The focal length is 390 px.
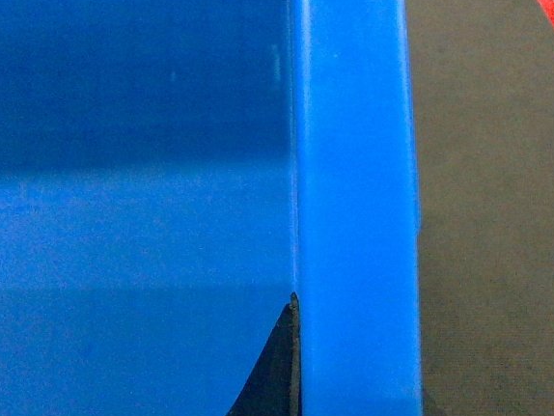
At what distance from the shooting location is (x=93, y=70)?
0.246 m

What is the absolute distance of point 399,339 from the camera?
0.195ft

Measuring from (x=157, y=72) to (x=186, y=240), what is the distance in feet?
0.349

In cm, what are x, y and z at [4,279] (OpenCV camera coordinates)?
(-16.3, 4.3, 23.0)

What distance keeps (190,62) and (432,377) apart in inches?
12.82

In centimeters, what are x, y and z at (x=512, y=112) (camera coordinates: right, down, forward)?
(32.9, -13.4, 53.9)

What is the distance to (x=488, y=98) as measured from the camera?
0.557m

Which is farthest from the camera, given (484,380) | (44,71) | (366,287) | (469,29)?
(469,29)

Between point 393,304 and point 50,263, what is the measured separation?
0.752ft

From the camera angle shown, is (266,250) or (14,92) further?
(14,92)

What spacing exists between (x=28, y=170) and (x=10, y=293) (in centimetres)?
7.6

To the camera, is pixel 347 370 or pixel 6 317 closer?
pixel 347 370

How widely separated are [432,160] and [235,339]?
15.05 inches

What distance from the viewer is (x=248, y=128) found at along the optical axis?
23.5cm

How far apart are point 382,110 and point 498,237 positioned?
42.9 cm

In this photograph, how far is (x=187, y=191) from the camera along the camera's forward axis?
0.230 metres

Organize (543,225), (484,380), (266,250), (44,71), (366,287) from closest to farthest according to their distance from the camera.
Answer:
(366,287), (266,250), (44,71), (484,380), (543,225)

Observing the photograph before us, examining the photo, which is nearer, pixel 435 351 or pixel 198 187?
pixel 198 187

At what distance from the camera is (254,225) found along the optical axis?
0.224m

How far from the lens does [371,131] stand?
62 millimetres

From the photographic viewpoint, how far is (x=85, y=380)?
21.1 centimetres

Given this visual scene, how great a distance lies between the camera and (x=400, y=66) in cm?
6.3

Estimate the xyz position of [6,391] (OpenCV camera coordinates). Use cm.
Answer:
(-15.1, 10.3, 21.2)
